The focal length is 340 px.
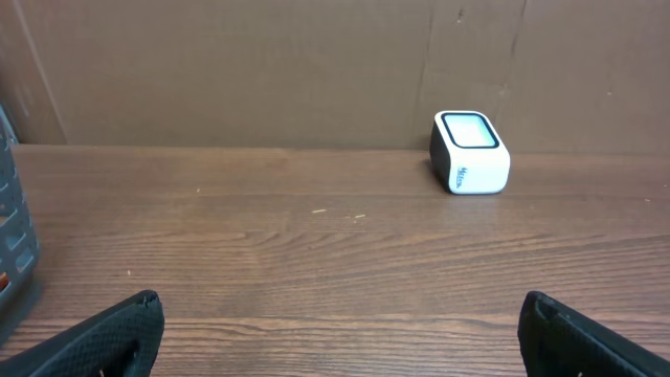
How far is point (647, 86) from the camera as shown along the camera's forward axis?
59.5cm

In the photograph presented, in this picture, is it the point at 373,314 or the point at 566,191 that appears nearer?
the point at 373,314

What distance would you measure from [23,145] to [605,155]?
106.1cm

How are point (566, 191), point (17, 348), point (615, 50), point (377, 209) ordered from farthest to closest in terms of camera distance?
point (615, 50) > point (566, 191) > point (377, 209) > point (17, 348)

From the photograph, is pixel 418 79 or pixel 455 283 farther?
pixel 418 79

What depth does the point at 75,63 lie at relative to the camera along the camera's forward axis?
21.76 inches

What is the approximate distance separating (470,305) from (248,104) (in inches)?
18.30

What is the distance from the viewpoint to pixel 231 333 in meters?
0.281

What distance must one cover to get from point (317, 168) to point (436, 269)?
26.6 cm

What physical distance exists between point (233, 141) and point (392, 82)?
301 millimetres

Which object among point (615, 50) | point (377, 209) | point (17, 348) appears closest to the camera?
point (17, 348)

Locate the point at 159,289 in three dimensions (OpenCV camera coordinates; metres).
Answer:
(-0.168, 0.095, 0.320)

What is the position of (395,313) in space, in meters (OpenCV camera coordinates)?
(0.053, 0.112, 0.305)

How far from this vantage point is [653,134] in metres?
0.641

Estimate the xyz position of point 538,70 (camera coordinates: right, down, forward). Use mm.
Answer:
(344, -202, 574)

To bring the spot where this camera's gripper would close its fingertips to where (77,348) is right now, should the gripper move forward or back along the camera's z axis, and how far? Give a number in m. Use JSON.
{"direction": "back", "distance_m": 0.030}

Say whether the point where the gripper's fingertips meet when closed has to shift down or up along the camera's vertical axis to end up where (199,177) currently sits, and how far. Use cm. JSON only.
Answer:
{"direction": "up", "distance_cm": 5.2}

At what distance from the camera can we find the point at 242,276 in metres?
0.337

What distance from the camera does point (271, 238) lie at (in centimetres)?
39.1

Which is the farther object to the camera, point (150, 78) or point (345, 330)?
point (150, 78)

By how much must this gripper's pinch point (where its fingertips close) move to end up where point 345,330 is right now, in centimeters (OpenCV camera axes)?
(0.9, 8.6, 19.3)

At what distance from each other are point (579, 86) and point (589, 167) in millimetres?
143

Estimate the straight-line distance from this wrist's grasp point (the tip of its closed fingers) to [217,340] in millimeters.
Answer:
223

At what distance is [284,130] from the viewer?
0.614m

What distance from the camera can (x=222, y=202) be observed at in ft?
1.490

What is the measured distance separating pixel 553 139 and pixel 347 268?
0.520 meters

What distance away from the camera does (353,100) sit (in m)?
0.590
